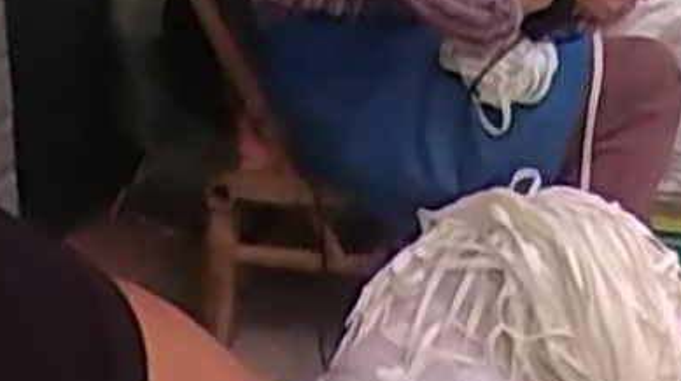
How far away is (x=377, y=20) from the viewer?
1457 millimetres

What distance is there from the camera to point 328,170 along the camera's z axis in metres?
1.589

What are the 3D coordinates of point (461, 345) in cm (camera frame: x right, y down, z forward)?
(10.3, 13.2, 114.6)

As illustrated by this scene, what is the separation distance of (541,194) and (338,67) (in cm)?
36.5

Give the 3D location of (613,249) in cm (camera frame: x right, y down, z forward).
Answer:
(23.2, 5.0, 113.4)

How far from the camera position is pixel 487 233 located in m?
1.145

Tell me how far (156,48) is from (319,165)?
423 mm

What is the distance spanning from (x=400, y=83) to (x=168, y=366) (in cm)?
116.4

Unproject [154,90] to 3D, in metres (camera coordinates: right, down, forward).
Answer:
(-0.263, -0.143, 1.925)

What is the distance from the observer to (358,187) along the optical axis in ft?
5.137

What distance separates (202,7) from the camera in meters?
1.529

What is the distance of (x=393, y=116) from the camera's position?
148.8 cm

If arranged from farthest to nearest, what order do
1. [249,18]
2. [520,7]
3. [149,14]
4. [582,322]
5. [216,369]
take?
1. [149,14]
2. [249,18]
3. [520,7]
4. [582,322]
5. [216,369]

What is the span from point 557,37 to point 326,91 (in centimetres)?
26.6

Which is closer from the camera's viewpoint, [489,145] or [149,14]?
[489,145]

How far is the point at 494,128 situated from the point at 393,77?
12.5 centimetres

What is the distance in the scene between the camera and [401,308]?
1169 mm

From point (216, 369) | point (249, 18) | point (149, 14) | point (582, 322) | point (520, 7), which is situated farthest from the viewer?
point (149, 14)

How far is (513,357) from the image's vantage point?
1.126 metres

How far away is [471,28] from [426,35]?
56mm

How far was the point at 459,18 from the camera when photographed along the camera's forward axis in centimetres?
140.4

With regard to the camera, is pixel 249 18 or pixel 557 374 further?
pixel 249 18

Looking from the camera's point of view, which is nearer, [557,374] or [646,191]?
[557,374]
